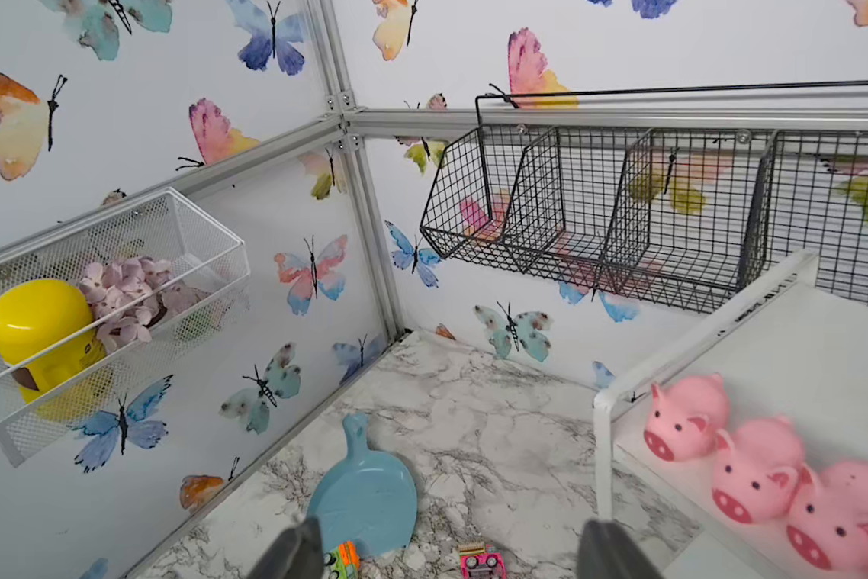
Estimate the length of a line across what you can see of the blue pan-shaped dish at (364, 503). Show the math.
Actual span: about 13.4 cm
Opposite edges: (322, 476), (415, 500)
Span in pixels = sqrt((415 - 322)^2 + (500 - 476)^2) = 96 px
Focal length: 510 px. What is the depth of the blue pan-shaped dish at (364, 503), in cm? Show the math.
Distance = focal length * actual span / span in pixels = 510 * 13.4 / 96 = 71.2 cm
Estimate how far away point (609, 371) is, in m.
0.745
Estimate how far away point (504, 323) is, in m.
0.838
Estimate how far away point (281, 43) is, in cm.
75.8
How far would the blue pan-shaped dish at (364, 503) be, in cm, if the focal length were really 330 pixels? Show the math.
Distance = focal length * actual span / span in pixels = 330 * 13.4 / 96 = 46.1 cm
